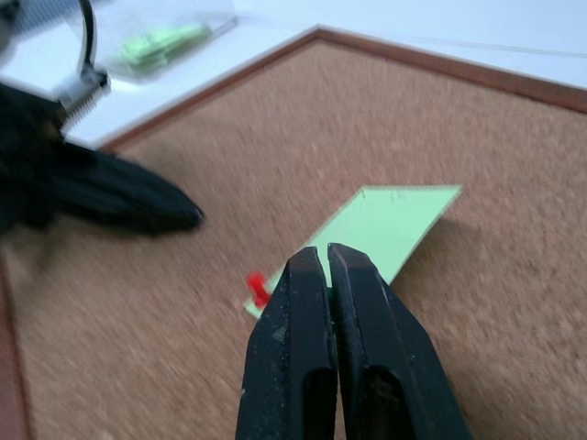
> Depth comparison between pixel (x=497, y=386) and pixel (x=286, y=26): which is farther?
Pixel (x=286, y=26), by depth.
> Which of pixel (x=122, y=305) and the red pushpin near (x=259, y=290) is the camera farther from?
It would be pixel (x=122, y=305).
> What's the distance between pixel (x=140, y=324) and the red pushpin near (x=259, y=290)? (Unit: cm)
They're about 5.3 cm apart.
